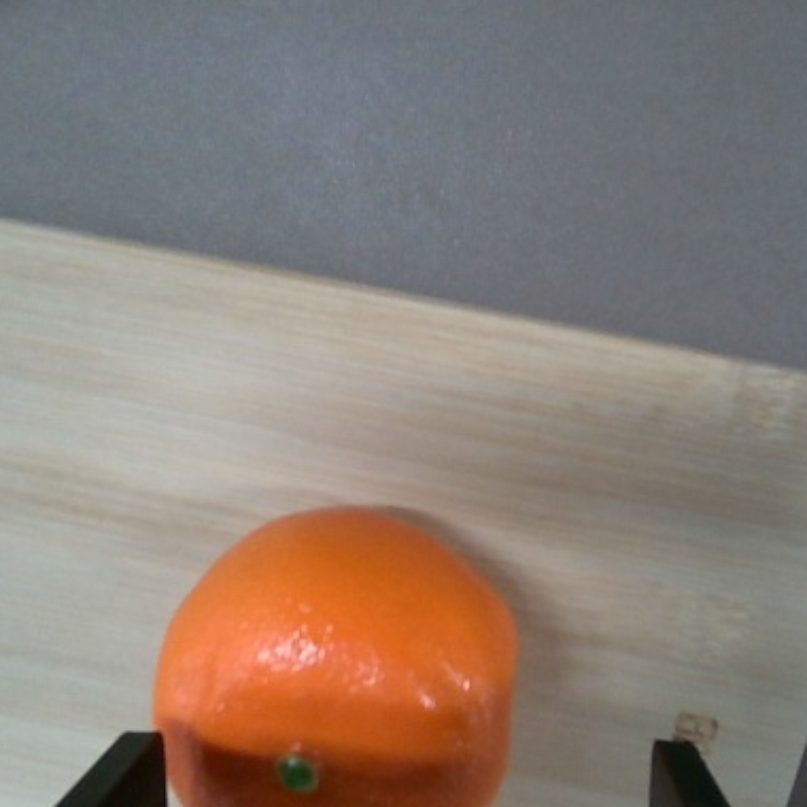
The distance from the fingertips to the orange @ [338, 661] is 3.4 cm.
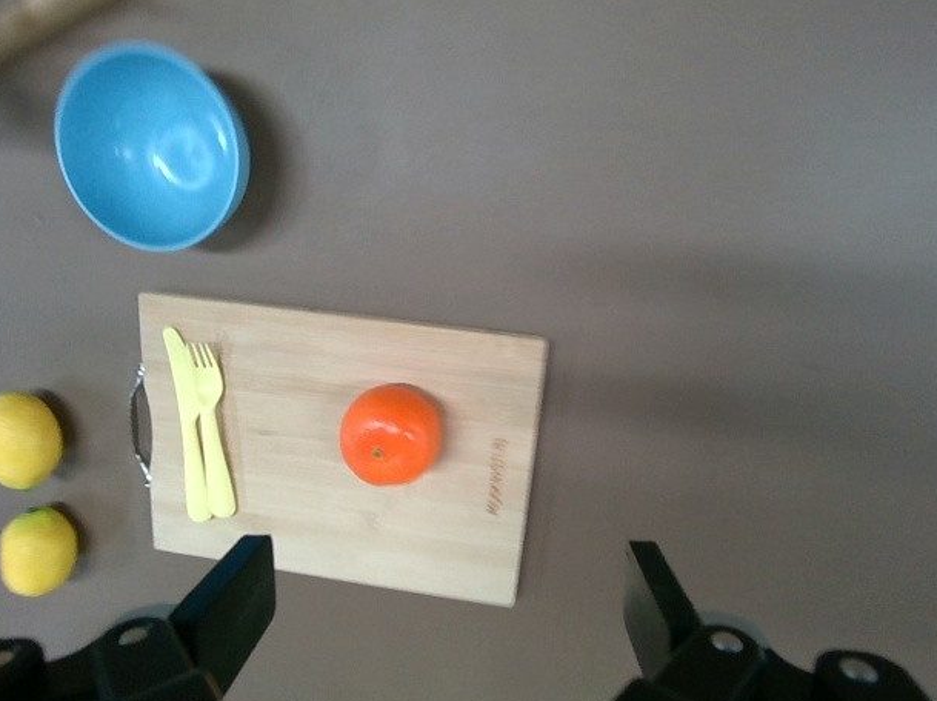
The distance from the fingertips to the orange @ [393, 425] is 27.1 cm.
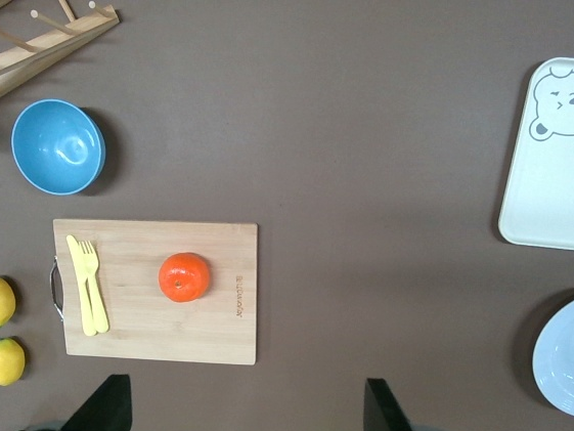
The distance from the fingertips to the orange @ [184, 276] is 44.0 cm.
